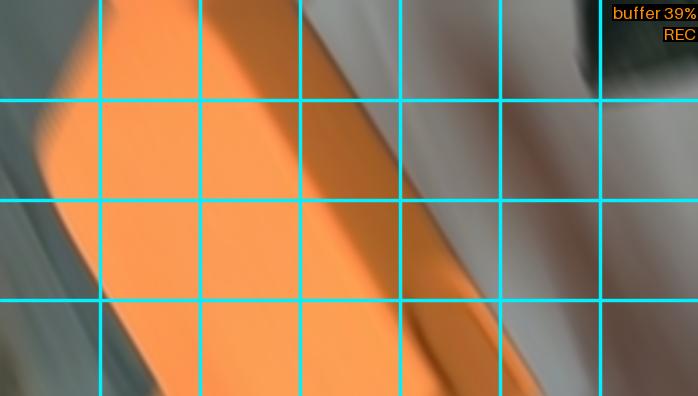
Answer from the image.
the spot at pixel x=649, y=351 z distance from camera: 0.157 meters
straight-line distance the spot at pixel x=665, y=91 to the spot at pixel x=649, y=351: 0.051 meters
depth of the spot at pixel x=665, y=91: 0.130 meters
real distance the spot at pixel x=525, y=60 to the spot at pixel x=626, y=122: 0.019 meters
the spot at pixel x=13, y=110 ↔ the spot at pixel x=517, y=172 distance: 0.193 meters
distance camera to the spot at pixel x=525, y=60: 0.142 meters
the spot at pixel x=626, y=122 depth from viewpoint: 0.136 meters
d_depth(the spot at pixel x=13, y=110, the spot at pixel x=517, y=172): 0.124 meters
